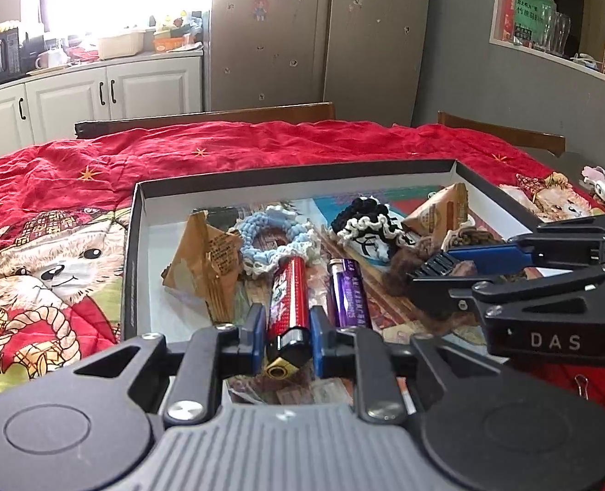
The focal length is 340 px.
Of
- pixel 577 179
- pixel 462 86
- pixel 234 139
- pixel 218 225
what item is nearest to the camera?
pixel 218 225

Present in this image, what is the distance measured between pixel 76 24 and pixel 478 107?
214.2 cm

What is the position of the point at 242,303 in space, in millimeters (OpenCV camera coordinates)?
(-35, 34, 196)

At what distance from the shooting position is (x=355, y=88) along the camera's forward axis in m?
1.290

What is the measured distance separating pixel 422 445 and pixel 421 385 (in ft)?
0.111

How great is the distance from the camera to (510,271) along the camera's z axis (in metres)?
0.177

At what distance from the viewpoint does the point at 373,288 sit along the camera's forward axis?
220 millimetres

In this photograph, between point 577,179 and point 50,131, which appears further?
point 50,131

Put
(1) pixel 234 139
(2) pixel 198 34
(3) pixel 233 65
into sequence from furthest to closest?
(2) pixel 198 34 → (3) pixel 233 65 → (1) pixel 234 139

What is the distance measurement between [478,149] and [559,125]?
66.7 cm

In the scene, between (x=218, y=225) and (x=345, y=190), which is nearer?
(x=218, y=225)

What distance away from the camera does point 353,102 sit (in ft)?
4.344

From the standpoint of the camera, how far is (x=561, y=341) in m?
0.093

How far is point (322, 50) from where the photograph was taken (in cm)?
116.5

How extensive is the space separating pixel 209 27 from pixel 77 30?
3.493ft

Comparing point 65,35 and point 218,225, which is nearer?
point 218,225

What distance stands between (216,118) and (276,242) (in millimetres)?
400

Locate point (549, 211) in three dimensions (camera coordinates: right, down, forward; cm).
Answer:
(32.3, -4.0, 35.8)

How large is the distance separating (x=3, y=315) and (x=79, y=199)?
0.503 ft

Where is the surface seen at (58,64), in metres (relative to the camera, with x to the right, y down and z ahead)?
(-1.179, -0.870, 1.169)

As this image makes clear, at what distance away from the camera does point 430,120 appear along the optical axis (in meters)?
1.425

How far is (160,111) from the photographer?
4.696 feet

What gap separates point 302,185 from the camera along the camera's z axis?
291mm
